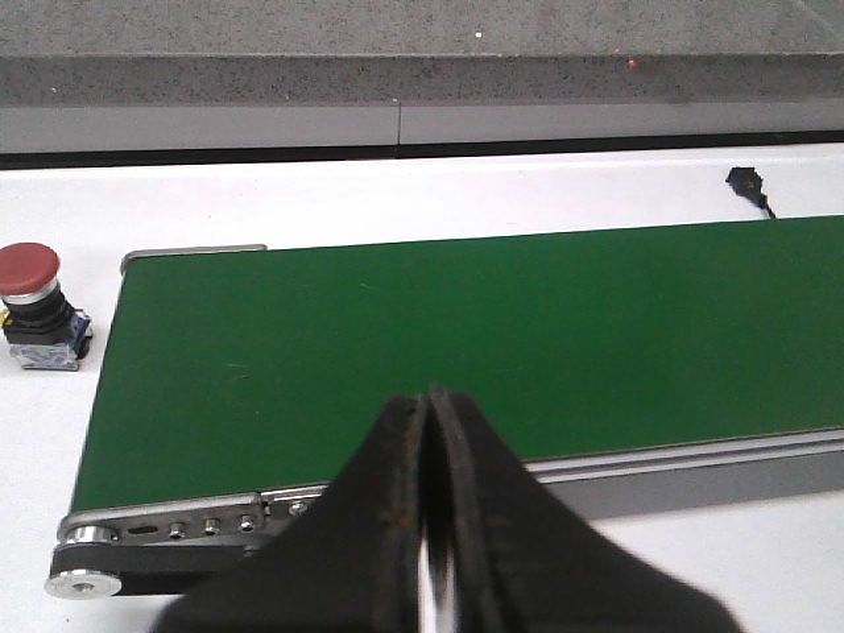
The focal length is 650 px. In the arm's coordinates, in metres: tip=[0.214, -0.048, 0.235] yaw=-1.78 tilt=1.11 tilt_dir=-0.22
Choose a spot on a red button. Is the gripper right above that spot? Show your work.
Red button: pixel (28, 263)
Spot straight below the gripper: below the picture
Gap right in the picture ≈ -0.204 m
Gap up in the picture ≈ 0.195 m
Picture right, in the arm's axes = (cos(yaw), sin(yaw)) = (cos(-1.78), sin(-1.78)) = (-0.208, -0.978)
Picture up, in the arm's axes = (-sin(yaw), cos(yaw)) = (0.978, -0.208)
Move = gap right * picture right + gap up * picture up = -0.204 * (-0.208, -0.978) + 0.195 * (0.978, -0.208) = (0.233, 0.159) m
New position = tip + move = (0.214, -0.048) + (0.233, 0.159) = (0.447, 0.111) m
Distance to move = sqrt(0.233^2 + 0.159^2) = 0.282 m
Lined up (within 0.02 m)? 0.282 >= 0.02, so no
